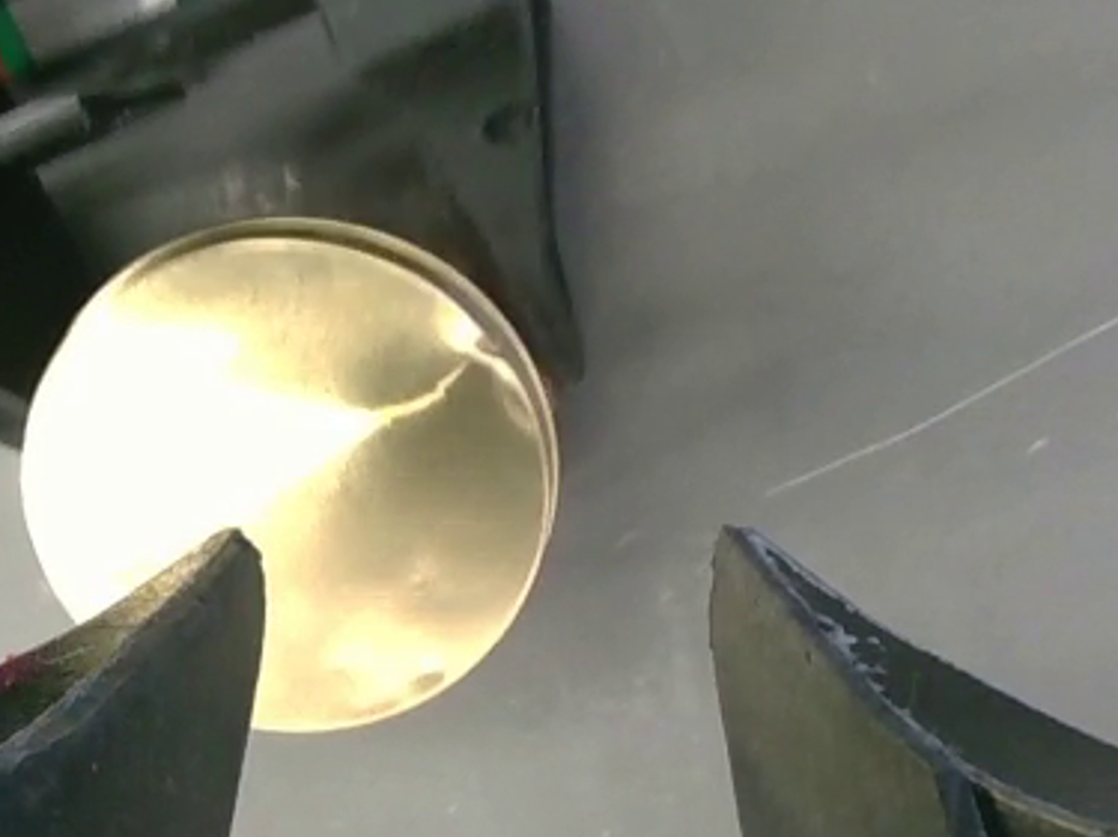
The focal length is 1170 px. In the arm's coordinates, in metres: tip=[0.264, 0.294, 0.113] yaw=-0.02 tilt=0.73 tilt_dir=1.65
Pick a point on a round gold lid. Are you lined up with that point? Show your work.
Round gold lid: pixel (299, 382)
Spot straight below the gripper: (507, 490)
Offset right in the picture ≈ -0.032 m
Offset up in the picture ≈ 0.016 m
Picture right, in the arm's axes = (cos(yaw), sin(yaw)) = (cos(-0.02), sin(-0.02)) = (1.000, -0.020)
Picture up, in the arm's axes = (-sin(yaw), cos(yaw)) = (0.020, 1.000)
Move = offset right × picture right + offset up × picture up = -0.032 × (1.000, -0.020) + 0.016 × (0.020, 1.000) = (-0.032, 0.017) m
Target = tip + move = (0.264, 0.294) + (-0.032, 0.017) = (0.232, 0.311) m
Length of the move = √((-0.032)² + 0.017²) = 0.036 m
Lined up (within 0.02 m)? 0.036 ≥ 0.02, so no
